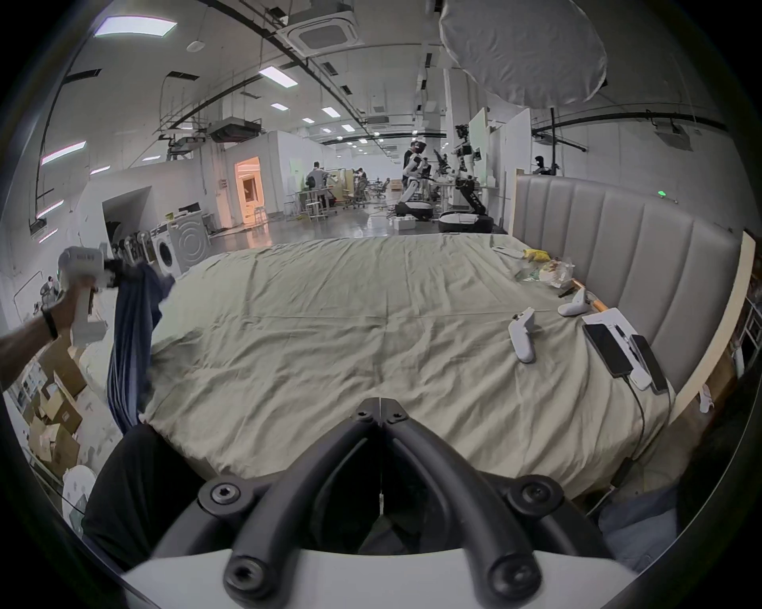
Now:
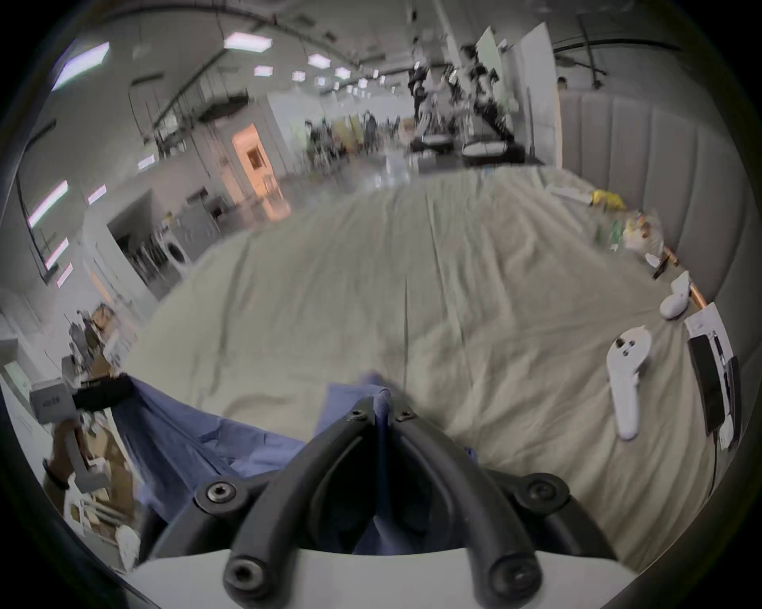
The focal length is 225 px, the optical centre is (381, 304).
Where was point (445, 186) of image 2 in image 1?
[419, 242]
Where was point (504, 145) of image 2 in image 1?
[475, 217]
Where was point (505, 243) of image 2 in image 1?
[452, 276]
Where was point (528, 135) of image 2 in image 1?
[500, 208]
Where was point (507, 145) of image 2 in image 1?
[478, 217]
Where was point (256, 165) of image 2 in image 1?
[249, 198]
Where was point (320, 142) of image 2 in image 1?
[314, 188]
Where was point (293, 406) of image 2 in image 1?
[314, 341]
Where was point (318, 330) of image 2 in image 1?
[330, 307]
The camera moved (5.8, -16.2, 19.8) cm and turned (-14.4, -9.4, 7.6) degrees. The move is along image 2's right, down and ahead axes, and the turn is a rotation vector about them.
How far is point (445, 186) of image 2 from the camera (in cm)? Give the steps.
Match in image 1: (419, 242)
Lens distortion: too large to triangulate
Estimated depth ≈ 65.3 cm
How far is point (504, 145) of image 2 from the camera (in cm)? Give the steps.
Match in image 1: (475, 217)
Lens distortion: too large to triangulate
Estimated depth ≈ 173.1 cm
